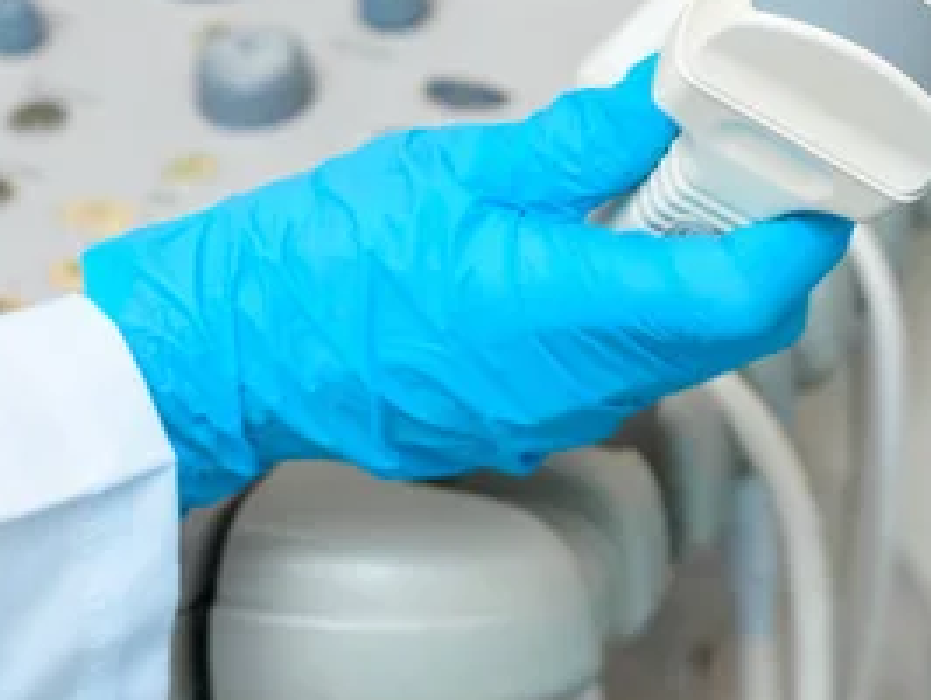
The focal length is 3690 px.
### Camera-to-point x=866, y=176 range, in cm? Reply in plain English.
74.9 cm, roughly.

### Please report the distance between the lens and the blue latex glove near x=442, y=299. (Unit: cm) Reply in plain English.
81.1 cm.

### How much distance lies between point x=603, y=379 and the grey plastic base near x=393, y=614, point to point, in cm? Reply in plain English.
roughly 7.8 cm

### Under 110 cm from the camera, the grey plastic base near x=393, y=614?
yes

### What is the distance between the camera and point x=481, y=253, in cm? Reply in plain English.
Roughly 80.5 cm from the viewpoint.

### If you stretched a string from the blue latex glove near x=442, y=299 straight to point x=481, y=253, how long would it be, in cm? Reply in plain English.
Somewhere around 1.4 cm.

### Check whether the distance from the camera to point x=603, y=379 exceeds 200 cm.
no

